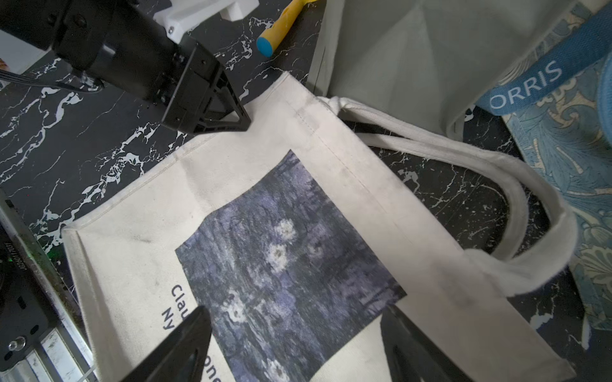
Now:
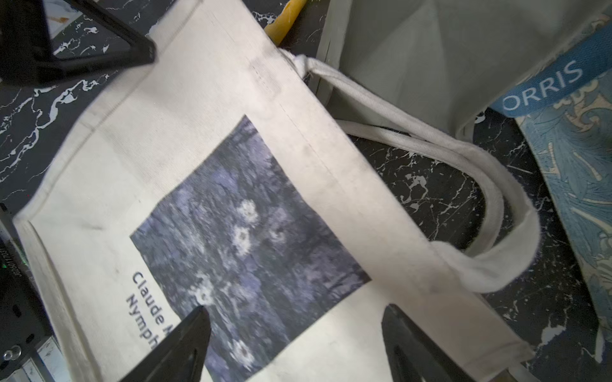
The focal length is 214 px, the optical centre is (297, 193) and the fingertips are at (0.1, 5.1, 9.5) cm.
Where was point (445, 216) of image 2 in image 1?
[436, 209]
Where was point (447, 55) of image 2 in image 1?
[433, 55]
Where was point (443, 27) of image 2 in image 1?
[431, 30]
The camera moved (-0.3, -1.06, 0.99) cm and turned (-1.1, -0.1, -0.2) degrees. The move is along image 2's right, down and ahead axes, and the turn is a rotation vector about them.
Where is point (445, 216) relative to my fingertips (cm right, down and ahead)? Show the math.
Match in image 1: (436, 209)
Lens distortion: small, but non-square pixels can throw off triangulation
Depth by eye ≈ 24.6 cm
Right of the camera ≈ 17.1 cm
Down from the camera ≈ 2.4 cm
From the fingertips = (right, down, depth) - fingertips = (17.1, 2.4, 24.6) - (0.1, 5.1, 9.5) = (17.0, -2.7, 15.1) cm
Is that point where the fingertips would close? no
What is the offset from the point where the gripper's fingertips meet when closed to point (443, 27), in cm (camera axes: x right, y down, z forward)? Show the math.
Match in image 1: (431, 30)
Lens distortion: small
Corrected for the turn = (431, 30) rotated by (1.1, 0.1, 0.2) degrees = (434, 24)
Disparity in x = 434 - 443 = -9 px, too small to triangulate
Depth by eye ≈ 15.8 cm
Right of the camera ≈ 10.8 cm
Down from the camera ≈ -11.5 cm
From the fingertips = (right, down, depth) - fingertips = (10.8, -11.5, 15.8) - (0.1, 5.1, 9.5) = (10.7, -16.6, 6.3) cm
Is that point where the fingertips would close? no
